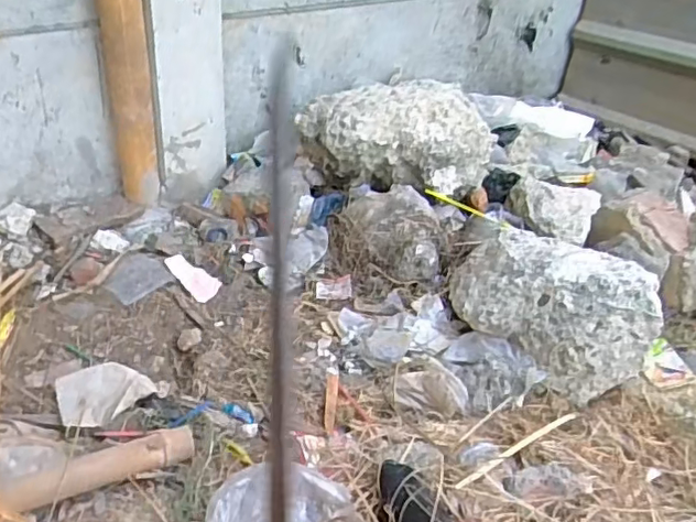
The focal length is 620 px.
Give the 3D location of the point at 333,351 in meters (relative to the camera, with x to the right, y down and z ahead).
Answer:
(-0.028, 0.166, 1.138)

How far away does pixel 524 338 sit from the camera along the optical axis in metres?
1.111

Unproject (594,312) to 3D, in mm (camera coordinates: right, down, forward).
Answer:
(393, 82, 1028)

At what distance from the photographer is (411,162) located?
1.384 meters

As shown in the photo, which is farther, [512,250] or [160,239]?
[160,239]

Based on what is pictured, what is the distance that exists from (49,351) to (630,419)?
1014mm

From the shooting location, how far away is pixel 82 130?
4.473 feet

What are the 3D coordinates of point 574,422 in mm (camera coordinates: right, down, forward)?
(371, 266, 1054)

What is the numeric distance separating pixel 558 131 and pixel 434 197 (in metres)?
0.530

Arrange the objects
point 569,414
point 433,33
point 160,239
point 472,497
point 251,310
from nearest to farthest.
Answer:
point 472,497, point 569,414, point 251,310, point 160,239, point 433,33

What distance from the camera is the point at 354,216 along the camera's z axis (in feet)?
4.361

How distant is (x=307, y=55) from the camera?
1582 millimetres

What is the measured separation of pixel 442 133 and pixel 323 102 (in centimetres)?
29.1

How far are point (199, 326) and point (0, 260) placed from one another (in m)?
0.459

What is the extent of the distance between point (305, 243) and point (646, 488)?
2.534ft

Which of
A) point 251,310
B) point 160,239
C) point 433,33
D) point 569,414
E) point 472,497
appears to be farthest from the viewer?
point 433,33

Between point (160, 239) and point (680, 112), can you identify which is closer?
point (160, 239)

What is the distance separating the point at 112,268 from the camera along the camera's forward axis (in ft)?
4.119

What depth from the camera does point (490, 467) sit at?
94.3 cm

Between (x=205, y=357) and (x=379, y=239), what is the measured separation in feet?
1.412

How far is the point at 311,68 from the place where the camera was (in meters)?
1.607

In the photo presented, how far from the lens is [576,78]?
81.94 inches

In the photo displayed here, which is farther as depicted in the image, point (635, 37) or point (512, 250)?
point (635, 37)
